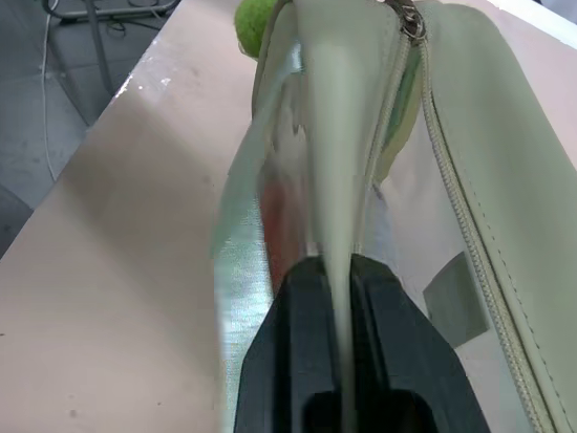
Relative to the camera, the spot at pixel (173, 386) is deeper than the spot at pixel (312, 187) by 0.095 m.
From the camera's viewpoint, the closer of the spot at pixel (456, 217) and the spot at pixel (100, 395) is the spot at pixel (456, 217).
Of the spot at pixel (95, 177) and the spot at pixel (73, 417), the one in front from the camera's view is the spot at pixel (73, 417).
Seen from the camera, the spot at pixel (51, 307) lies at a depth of 0.196 m.
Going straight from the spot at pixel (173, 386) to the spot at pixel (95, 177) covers 0.128 m.
